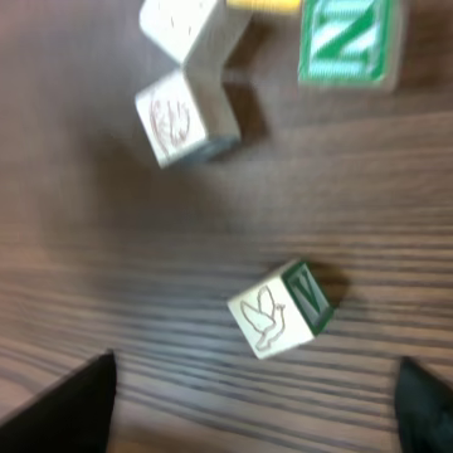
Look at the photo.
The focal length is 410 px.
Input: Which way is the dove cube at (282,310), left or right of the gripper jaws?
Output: right
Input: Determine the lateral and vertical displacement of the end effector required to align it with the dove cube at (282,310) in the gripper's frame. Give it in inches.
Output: right: 0.4 inches and down: 1.1 inches
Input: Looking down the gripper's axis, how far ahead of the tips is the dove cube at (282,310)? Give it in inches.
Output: 2.5 inches
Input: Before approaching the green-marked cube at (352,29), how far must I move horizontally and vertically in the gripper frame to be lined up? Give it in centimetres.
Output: right: 3.1 centimetres and up: 7.4 centimetres
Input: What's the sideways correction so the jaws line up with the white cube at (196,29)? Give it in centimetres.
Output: left: 2.3 centimetres
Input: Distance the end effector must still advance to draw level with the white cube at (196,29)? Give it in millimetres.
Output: 101 millimetres
